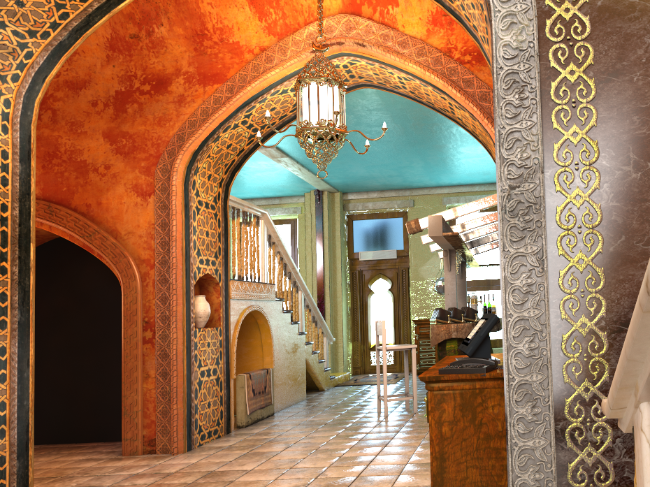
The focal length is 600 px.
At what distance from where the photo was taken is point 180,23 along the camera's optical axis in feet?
24.0

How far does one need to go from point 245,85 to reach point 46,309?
3.91 meters

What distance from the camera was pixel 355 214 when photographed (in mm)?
14964

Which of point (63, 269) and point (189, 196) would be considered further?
point (63, 269)

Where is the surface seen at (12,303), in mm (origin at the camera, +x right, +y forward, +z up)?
(-2200, 5033, -457)

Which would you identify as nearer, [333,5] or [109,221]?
[333,5]

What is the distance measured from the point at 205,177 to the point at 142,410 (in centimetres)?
278

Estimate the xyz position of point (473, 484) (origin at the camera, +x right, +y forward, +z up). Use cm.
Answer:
(80, 306, -130)

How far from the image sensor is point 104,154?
7645mm

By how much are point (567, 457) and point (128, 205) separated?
19.5 feet

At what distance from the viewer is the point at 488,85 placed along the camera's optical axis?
6.41m

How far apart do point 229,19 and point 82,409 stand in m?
5.04

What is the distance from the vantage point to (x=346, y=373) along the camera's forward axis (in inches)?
523

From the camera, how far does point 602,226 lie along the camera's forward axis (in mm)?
2933

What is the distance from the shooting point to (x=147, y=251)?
7361 millimetres

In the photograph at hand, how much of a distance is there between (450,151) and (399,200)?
3.39m

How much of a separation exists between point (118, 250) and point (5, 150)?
2451 millimetres

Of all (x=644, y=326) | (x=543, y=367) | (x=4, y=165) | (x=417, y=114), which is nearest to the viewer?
(x=644, y=326)

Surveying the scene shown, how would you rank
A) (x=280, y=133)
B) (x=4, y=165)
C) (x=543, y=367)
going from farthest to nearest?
(x=280, y=133) > (x=4, y=165) > (x=543, y=367)

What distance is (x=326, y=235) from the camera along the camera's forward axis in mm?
14397

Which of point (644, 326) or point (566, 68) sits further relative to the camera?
point (566, 68)

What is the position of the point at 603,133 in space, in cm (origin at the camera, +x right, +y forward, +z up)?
(146, 299, 61)

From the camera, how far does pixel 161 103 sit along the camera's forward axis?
24.6 feet
